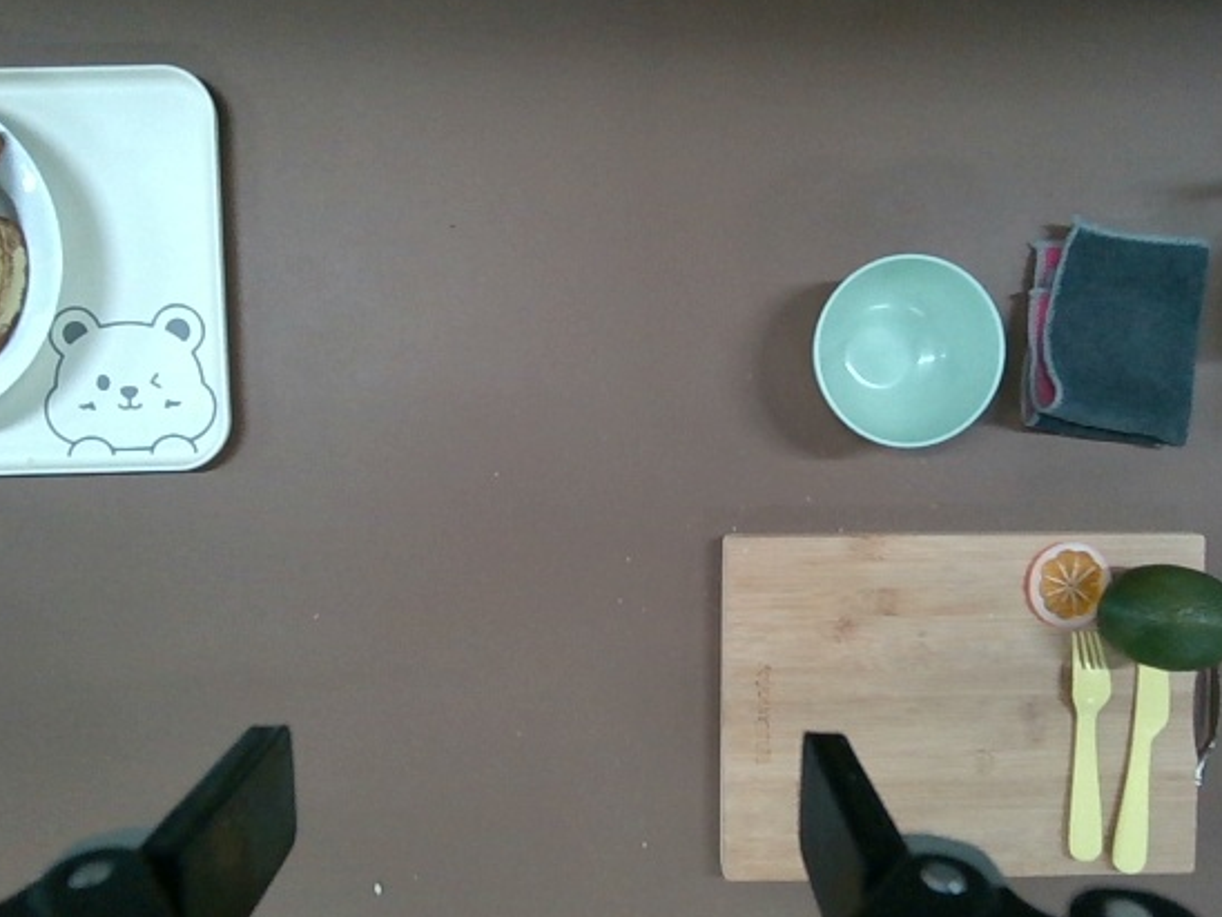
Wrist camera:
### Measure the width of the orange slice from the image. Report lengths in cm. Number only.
5.0

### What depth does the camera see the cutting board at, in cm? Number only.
58.2

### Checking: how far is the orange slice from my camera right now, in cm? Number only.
57.6

